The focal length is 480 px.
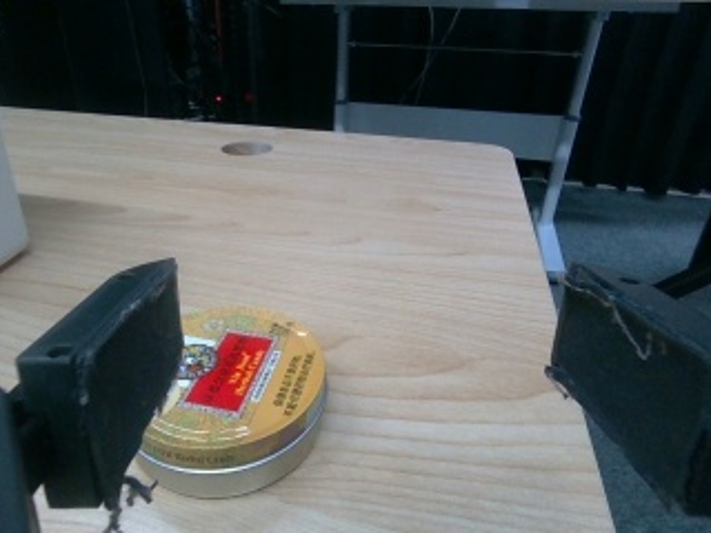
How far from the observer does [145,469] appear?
0.15 metres

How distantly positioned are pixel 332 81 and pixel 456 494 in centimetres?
190.7

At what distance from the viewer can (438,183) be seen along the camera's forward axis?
398 millimetres

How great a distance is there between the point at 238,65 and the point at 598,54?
1.34 m

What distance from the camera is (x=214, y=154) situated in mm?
445

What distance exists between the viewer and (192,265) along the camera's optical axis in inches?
10.48

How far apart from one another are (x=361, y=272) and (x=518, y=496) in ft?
0.47

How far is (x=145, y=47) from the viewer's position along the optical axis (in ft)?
5.77

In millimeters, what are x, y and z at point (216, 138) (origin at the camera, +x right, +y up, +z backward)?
(-144, 133, -490)

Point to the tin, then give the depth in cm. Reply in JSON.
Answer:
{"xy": [232, 400], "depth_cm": 15.0}

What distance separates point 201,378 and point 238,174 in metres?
0.27

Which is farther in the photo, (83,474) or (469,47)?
(469,47)

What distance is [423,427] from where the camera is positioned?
17.6cm

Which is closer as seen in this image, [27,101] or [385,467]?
[385,467]

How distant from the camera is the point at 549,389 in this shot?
197 mm

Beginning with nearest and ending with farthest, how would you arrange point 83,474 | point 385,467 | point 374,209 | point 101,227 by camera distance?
point 83,474, point 385,467, point 101,227, point 374,209

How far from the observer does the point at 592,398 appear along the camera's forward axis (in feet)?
0.29

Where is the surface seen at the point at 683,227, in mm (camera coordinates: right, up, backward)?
(1149, 138, -1782)
